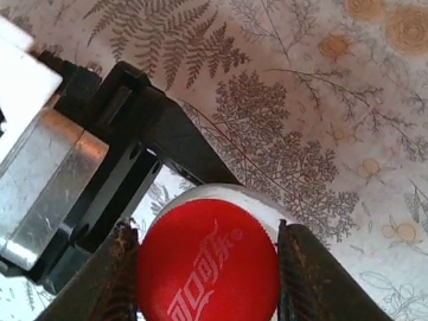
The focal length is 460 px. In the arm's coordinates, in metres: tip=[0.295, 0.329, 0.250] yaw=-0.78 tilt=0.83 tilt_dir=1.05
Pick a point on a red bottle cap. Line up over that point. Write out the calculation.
Red bottle cap: pixel (207, 274)
Going straight down, the gripper lands at: (205, 251)
Offset right in the image ≈ 0.001 m
Offset up in the image ≈ -0.004 m
Image right, in the arm's axes = (cos(yaw), sin(yaw)) = (cos(-0.78), sin(-0.78)) = (0.711, -0.703)
Image up, in the arm's axes = (-sin(yaw), cos(yaw)) = (0.703, 0.711)
Move = offset right * image right + offset up * image up = 0.001 * (0.711, -0.703) + (-0.004) * (0.703, 0.711) = (-0.002, -0.004) m
New position = tip + move = (0.295, 0.329) + (-0.002, -0.004) = (0.293, 0.325) m
Distance to move = sqrt((-0.002)^2 + (-0.004)^2) = 0.004 m
Lined up before the move (within 0.02 m)? 0.004 < 0.02, so yes
